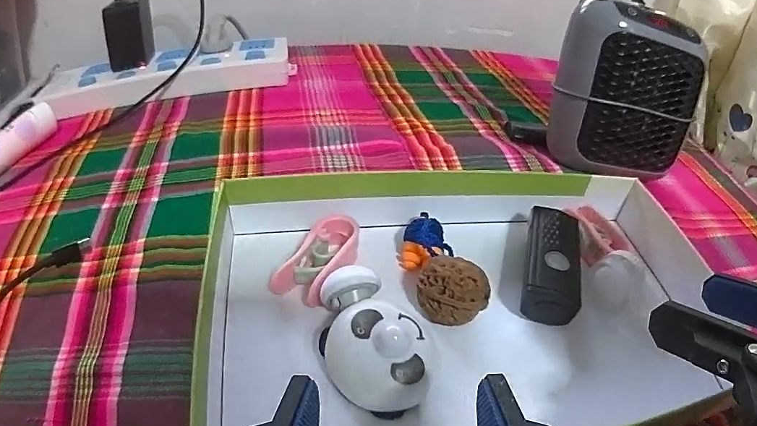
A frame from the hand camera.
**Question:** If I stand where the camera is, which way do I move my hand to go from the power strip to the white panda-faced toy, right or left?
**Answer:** right

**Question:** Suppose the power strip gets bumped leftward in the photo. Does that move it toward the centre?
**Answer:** no

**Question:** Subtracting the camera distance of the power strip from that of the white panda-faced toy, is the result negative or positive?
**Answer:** negative

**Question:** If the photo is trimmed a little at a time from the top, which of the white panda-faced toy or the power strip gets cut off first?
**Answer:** the power strip

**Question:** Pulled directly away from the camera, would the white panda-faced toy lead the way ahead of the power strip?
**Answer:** no

